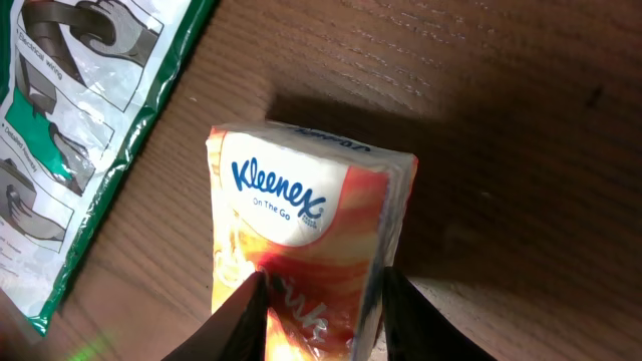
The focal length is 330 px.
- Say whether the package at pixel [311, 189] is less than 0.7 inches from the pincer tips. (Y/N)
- N
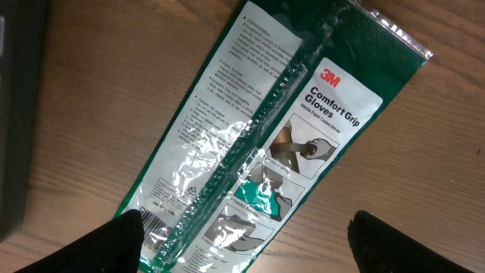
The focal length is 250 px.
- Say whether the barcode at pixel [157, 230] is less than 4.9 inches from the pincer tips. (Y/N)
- N
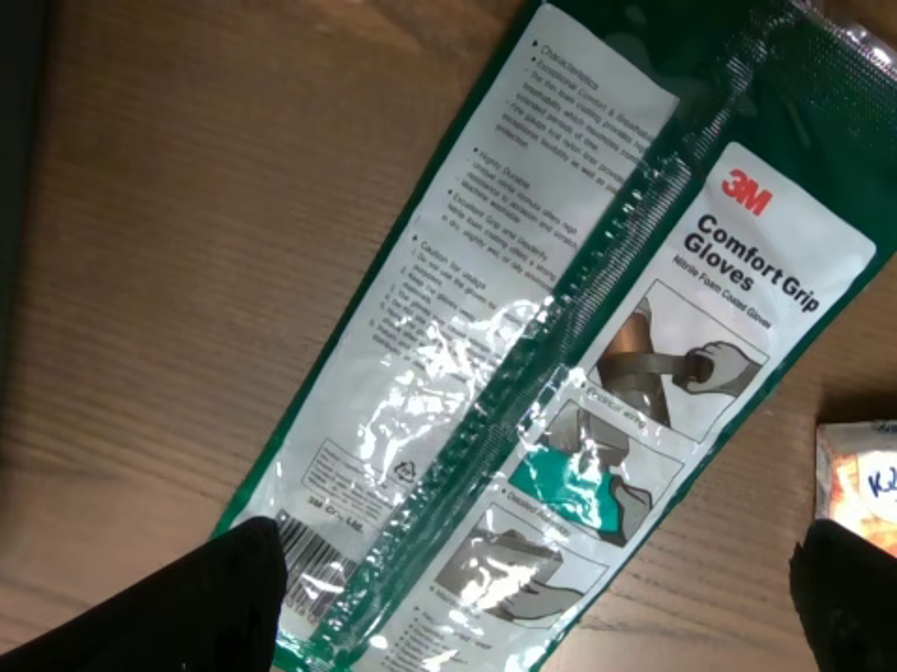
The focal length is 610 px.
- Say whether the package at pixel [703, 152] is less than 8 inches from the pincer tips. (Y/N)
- Y
